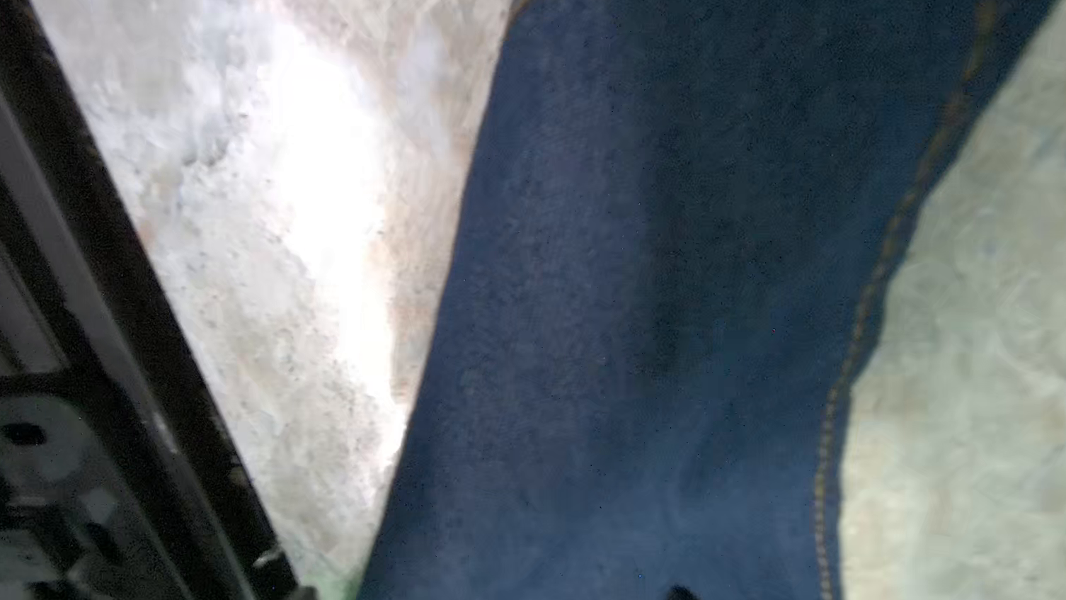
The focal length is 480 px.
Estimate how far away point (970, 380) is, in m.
0.11
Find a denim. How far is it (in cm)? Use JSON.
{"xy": [754, 63], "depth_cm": 8.0}
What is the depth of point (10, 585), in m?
0.14
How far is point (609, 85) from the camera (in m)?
0.08
